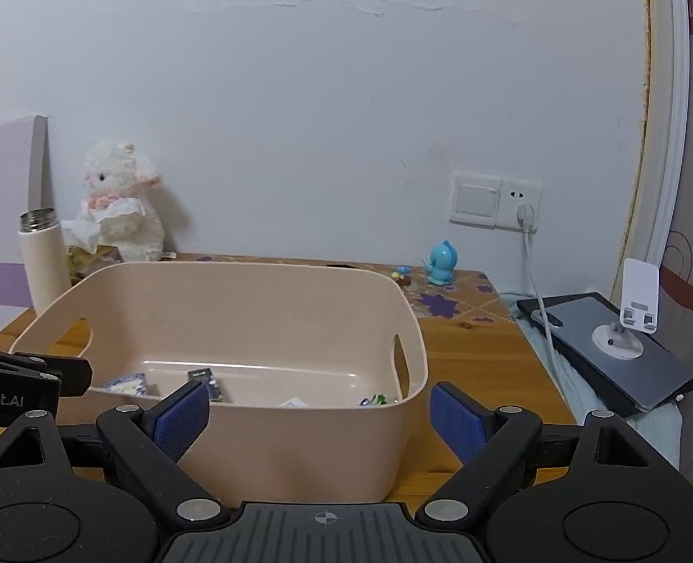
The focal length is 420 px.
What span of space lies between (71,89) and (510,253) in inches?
34.99

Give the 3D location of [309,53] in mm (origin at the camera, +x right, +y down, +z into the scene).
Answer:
(-56, -369, 602)

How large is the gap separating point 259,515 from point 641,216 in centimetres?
88.9

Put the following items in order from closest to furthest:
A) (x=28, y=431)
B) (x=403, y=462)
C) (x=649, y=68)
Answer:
(x=28, y=431), (x=403, y=462), (x=649, y=68)

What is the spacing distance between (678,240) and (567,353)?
354 mm

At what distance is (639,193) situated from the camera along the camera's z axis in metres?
0.671

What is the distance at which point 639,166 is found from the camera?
0.657 m

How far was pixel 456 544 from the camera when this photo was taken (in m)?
0.049

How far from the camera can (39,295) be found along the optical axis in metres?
0.453

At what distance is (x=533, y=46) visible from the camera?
583 mm

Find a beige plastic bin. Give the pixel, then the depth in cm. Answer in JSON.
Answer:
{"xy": [328, 273], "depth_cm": 39.4}

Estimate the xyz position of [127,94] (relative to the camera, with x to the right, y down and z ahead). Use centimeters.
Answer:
(-38.5, -33.6, 61.8)

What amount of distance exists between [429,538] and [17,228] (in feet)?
2.868

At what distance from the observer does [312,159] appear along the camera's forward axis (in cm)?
67.5

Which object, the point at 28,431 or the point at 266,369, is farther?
the point at 266,369

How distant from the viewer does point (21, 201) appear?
0.611m

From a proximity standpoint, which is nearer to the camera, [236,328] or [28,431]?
[28,431]

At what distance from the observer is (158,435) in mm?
90
